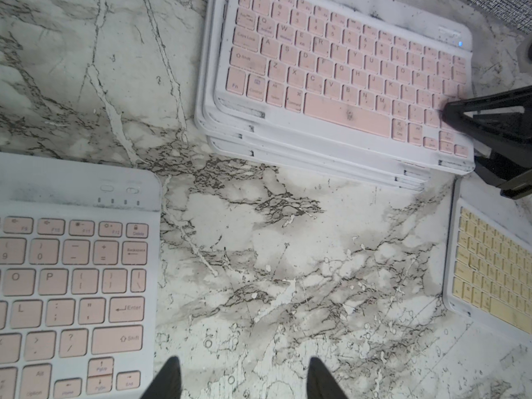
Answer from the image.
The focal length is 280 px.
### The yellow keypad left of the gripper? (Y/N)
N.

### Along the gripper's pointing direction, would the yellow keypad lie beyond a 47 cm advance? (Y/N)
N.

